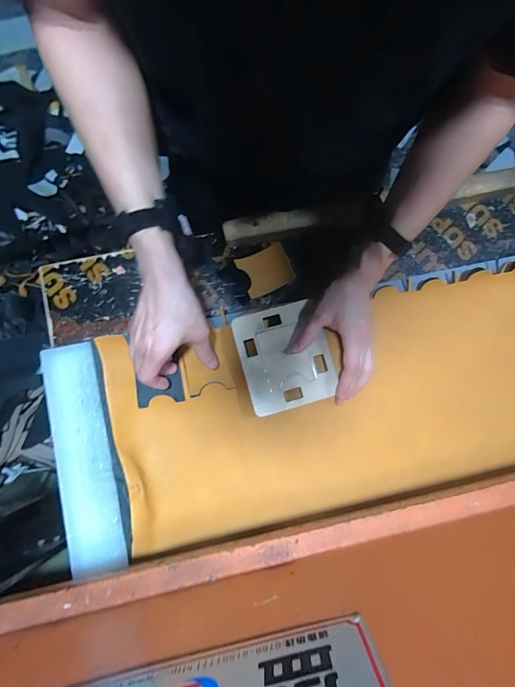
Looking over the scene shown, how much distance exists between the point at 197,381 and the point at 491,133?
18.19 inches

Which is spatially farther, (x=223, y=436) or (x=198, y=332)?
(x=223, y=436)

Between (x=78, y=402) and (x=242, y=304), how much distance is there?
280mm

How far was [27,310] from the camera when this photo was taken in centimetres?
115.3

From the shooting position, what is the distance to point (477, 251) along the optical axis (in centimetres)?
57.0

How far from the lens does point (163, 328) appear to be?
43.3cm

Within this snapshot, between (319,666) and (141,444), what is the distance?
34.3 cm

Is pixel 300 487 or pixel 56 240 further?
pixel 56 240

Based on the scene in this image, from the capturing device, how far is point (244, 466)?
1.643ft

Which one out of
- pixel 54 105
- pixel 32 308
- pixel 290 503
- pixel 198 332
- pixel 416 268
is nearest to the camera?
pixel 198 332

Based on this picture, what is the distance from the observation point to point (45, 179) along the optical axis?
4.545 feet

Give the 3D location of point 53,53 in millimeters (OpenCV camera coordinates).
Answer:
(-187, -267, 351)

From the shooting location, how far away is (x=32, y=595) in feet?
1.320

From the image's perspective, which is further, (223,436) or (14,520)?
(14,520)

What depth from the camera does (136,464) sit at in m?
0.495

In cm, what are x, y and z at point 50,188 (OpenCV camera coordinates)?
(-75.2, -56.1, 137.1)

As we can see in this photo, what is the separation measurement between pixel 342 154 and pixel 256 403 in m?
0.390

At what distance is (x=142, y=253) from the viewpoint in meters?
0.418

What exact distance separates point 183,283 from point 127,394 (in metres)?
0.191

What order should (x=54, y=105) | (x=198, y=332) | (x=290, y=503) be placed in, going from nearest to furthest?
(x=198, y=332), (x=290, y=503), (x=54, y=105)

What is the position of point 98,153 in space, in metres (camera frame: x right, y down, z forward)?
(-0.163, -0.195, 0.385)

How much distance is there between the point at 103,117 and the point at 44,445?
3.074 feet

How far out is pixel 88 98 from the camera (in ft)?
1.191
